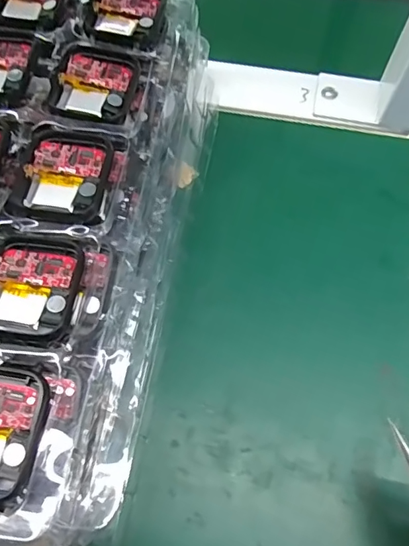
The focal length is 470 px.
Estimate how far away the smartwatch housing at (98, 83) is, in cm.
22.9
